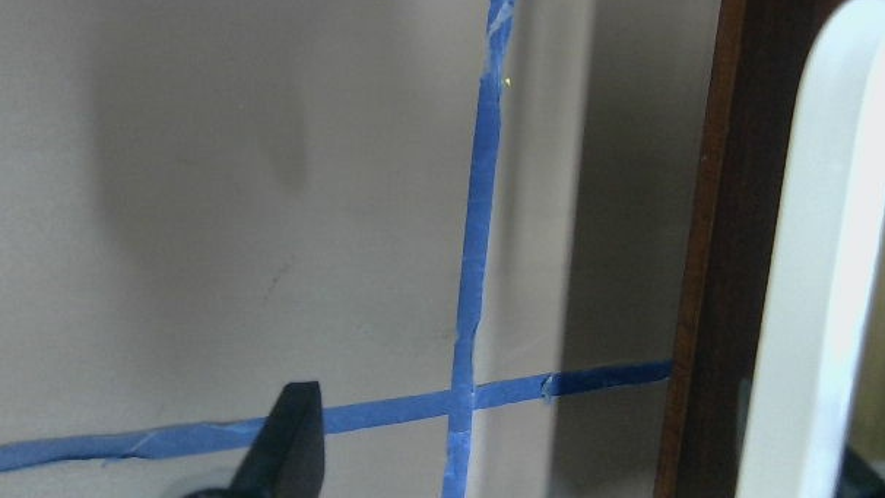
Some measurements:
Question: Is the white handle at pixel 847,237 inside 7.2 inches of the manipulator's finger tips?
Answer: yes

